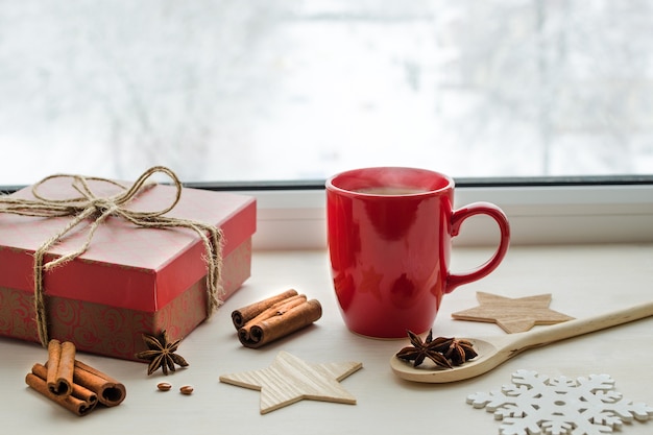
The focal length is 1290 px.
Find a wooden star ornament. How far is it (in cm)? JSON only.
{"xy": [295, 382], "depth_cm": 76.6}
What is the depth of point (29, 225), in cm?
83.9
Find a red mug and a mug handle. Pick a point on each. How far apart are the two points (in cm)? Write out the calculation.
Red mug: at (397, 246), depth ≈ 79.6 cm
Mug handle: at (500, 249), depth ≈ 82.4 cm
Gap across the image ≈ 6.7 cm
Depth gap = 82.4 − 79.6 = 2.8 cm
Total distance = √(gap across the image² + depth gap²) = √(6.7² + 2.8²) = 7.3 cm
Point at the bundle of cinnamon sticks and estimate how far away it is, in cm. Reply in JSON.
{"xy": [73, 381], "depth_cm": 75.3}
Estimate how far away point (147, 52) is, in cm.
108.9
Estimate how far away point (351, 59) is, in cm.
108.1
